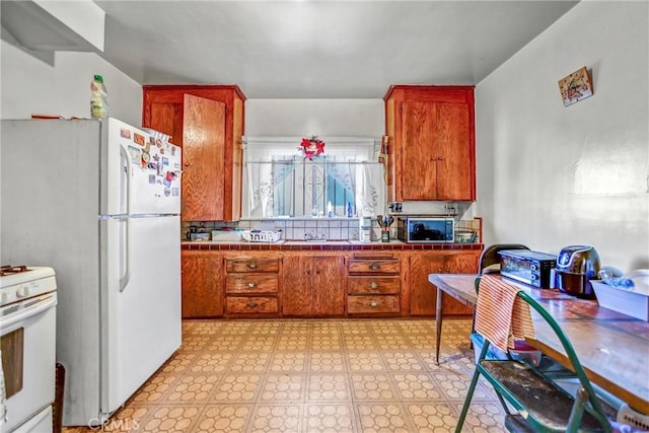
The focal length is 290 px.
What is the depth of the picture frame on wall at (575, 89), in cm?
187.7
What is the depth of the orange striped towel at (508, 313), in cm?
115.2
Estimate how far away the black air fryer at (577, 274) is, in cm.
150.8
